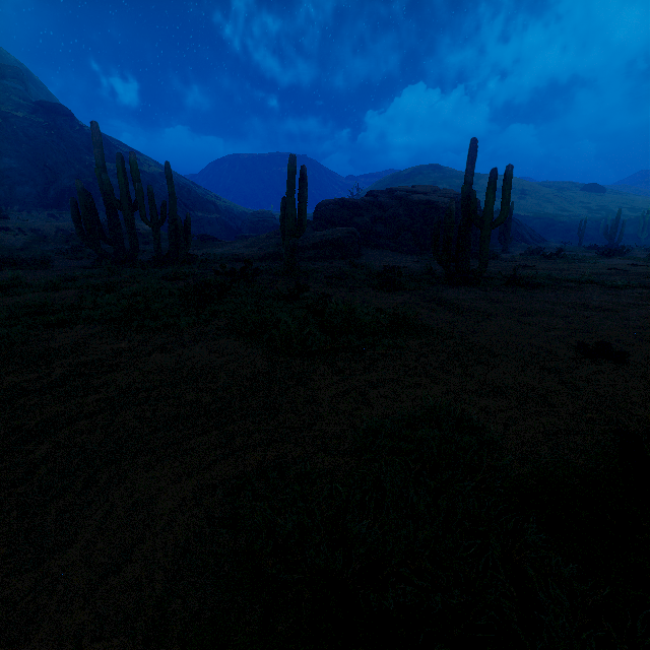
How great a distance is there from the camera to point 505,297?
7.23m

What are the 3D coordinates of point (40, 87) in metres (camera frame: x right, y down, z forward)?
(-59.17, -49.25, 67.50)

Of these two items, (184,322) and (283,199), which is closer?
(184,322)

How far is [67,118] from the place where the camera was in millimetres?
47250

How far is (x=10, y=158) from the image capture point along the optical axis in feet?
115

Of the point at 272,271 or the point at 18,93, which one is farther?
the point at 18,93

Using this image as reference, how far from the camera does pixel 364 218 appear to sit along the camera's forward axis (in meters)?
21.3

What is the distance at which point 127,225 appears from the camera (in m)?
14.0

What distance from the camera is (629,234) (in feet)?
172

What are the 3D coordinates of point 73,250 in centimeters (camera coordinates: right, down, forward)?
(-1367, -406, 1767)

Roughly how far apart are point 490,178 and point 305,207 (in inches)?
207

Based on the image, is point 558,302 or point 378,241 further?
point 378,241

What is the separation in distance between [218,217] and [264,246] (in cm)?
2630

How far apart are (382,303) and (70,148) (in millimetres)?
52936

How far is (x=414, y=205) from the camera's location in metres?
21.3

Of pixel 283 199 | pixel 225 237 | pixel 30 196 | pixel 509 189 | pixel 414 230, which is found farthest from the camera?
pixel 225 237

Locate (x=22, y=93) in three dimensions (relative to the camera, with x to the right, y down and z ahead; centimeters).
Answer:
(-4477, -3424, 4816)

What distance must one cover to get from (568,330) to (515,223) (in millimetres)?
35899

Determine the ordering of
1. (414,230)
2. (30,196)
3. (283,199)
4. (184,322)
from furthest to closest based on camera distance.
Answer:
(30,196), (414,230), (283,199), (184,322)

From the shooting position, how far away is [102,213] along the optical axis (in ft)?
120

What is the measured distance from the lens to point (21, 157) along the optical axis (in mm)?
35875

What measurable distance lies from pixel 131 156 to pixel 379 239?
1344cm

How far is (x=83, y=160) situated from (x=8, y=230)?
25.5 meters
